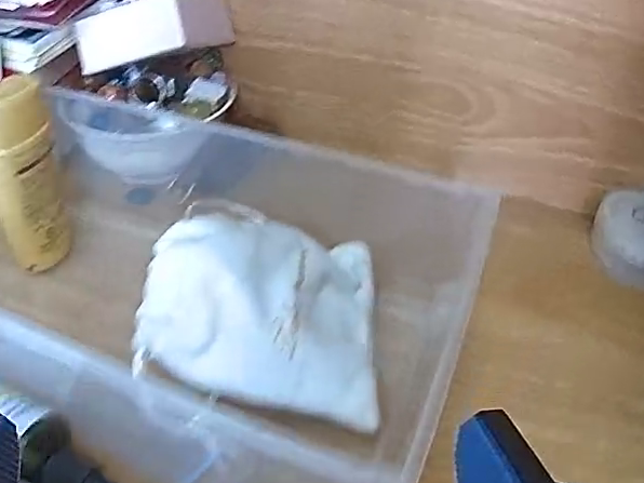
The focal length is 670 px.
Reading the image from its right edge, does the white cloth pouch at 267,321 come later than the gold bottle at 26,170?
no
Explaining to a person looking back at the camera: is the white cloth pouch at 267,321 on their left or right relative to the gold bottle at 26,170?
left
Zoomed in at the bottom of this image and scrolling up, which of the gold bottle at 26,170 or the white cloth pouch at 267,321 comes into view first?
the white cloth pouch
